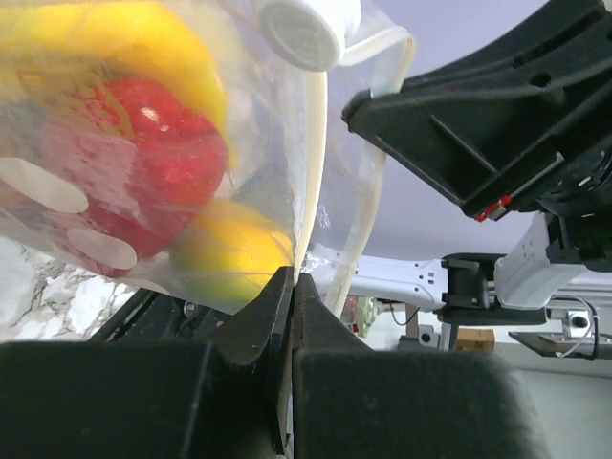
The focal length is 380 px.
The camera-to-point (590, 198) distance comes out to 23 cm.
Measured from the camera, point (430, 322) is 97 cm away.
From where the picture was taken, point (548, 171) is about 18 cm away.
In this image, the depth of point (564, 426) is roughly 291 cm.
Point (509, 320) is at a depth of 47 cm.
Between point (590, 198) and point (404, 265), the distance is 29 cm.
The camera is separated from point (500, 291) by 46 cm.
